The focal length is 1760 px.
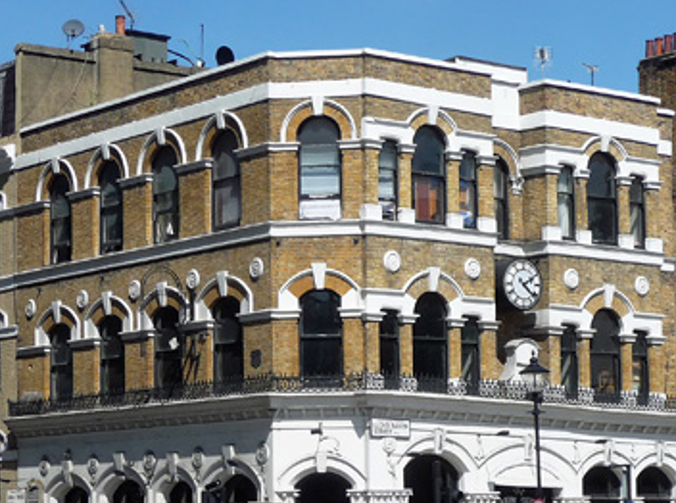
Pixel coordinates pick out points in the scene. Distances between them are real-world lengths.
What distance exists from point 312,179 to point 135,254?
584 cm

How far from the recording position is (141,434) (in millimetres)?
41003

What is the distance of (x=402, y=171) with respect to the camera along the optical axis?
38.6 m

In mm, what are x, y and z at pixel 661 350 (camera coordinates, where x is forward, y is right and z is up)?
(43477, 7983, -2442)

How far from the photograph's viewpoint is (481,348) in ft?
130

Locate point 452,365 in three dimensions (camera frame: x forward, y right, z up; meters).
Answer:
(38.86, 2.52, -2.52)

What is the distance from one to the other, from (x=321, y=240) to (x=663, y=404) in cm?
1040

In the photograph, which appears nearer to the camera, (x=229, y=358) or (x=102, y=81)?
(x=229, y=358)

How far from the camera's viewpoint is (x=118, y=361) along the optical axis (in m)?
43.0

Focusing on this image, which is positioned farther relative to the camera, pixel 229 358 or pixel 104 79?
pixel 104 79

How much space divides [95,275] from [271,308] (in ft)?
23.8

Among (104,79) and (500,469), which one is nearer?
(500,469)

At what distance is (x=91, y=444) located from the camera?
140 feet

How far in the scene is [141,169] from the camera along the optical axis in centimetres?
4211

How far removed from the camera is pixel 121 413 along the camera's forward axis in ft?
135

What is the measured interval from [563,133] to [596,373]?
19.0ft

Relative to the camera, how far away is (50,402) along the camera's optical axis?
4404 cm

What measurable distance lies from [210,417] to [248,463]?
1.69 m

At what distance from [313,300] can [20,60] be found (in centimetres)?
1295

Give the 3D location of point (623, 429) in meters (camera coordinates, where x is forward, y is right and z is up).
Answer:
(42.15, 6.83, -4.26)

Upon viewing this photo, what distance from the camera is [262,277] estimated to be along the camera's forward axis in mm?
38294
